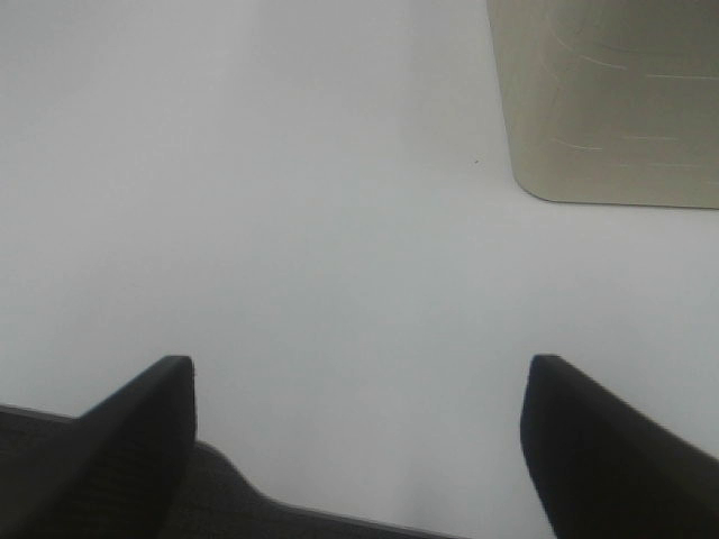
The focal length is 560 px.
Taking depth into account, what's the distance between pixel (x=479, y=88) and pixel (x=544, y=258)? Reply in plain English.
roughly 177 mm
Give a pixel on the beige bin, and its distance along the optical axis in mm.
(x=612, y=107), 342 mm
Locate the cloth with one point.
I don't see any cloth in this image.
